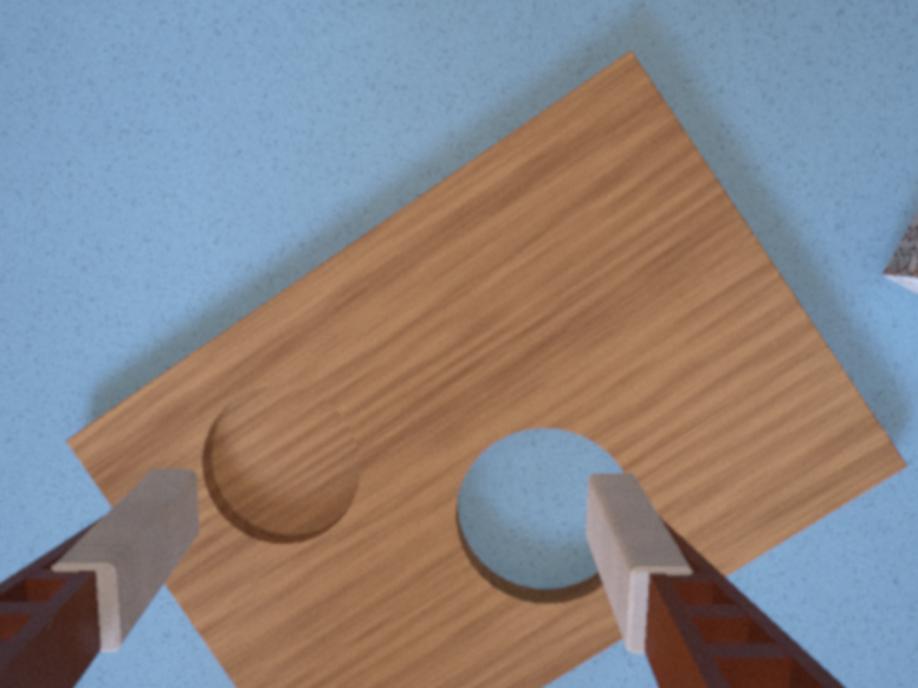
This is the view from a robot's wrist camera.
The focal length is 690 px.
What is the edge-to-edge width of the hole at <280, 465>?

4 cm

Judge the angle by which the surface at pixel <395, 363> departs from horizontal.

0°

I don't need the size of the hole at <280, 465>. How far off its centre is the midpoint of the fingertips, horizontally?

4 cm

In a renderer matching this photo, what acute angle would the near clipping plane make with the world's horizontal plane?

10°

